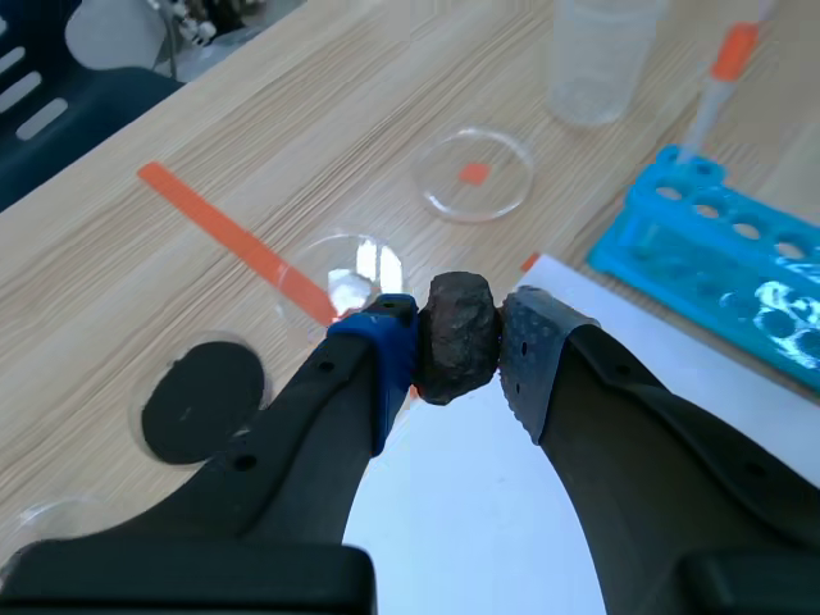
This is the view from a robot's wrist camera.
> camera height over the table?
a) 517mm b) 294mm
b)
